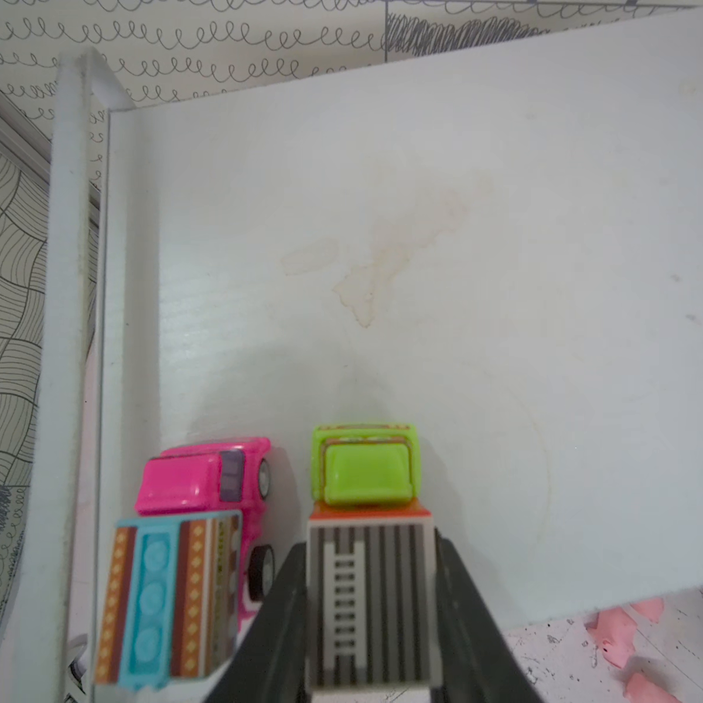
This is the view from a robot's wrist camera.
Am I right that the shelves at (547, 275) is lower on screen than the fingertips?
No.
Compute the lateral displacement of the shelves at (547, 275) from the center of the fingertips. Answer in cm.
6.2 cm to the right.
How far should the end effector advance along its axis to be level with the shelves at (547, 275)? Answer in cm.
~7.0 cm.
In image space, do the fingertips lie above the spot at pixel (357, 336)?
No.
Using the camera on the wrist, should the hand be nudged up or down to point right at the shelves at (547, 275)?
Up.
